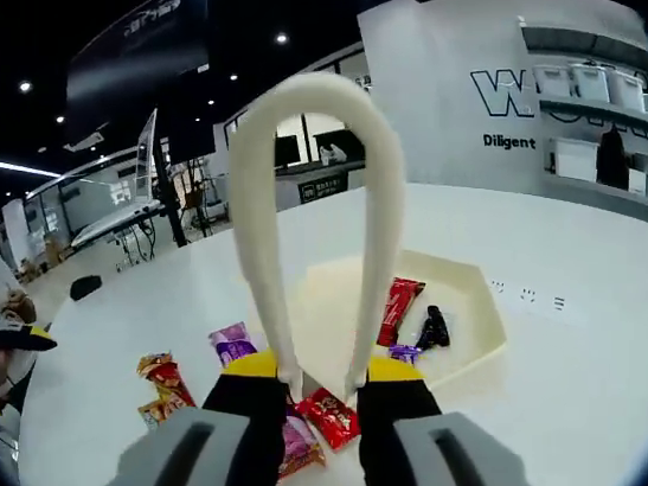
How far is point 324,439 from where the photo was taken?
4.74 inches

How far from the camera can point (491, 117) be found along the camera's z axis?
6.092 ft

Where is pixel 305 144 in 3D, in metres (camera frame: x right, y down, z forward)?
(-0.345, -1.834, 4.361)

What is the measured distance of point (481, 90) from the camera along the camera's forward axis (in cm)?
179.5

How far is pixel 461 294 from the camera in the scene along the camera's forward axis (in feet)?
0.736

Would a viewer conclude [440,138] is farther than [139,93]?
Yes

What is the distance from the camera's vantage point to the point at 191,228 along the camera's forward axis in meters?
4.051

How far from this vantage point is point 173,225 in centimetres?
69.4

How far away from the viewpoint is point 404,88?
220.5 centimetres

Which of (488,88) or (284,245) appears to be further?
(488,88)

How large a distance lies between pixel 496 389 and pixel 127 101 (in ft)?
2.921

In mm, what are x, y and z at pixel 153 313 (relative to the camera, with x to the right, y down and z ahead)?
(-244, 102, 287)

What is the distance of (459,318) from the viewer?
200mm

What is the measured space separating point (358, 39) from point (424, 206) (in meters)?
3.681

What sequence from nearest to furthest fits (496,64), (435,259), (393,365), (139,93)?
1. (393,365)
2. (435,259)
3. (139,93)
4. (496,64)

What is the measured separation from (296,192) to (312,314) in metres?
2.046

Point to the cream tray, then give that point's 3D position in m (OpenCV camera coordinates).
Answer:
[482, 346], at (0.123, 0.080, 0.152)

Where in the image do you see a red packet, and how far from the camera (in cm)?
[401,308], 21.0 cm

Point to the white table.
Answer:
[589, 404]

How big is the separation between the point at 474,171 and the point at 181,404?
279.4cm
